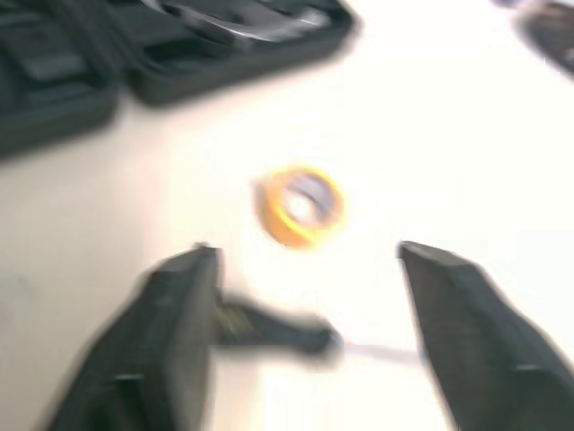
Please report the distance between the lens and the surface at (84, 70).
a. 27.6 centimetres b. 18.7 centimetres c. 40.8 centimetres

b.

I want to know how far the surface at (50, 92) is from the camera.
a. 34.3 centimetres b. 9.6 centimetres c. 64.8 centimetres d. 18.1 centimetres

d.

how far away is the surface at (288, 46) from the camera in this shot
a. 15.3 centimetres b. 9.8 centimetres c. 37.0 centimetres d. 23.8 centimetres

d.

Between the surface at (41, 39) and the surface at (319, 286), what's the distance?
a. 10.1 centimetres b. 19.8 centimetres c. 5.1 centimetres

b.

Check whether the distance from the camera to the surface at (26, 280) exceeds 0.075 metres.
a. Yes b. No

a.

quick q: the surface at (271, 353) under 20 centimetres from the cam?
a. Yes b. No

a.

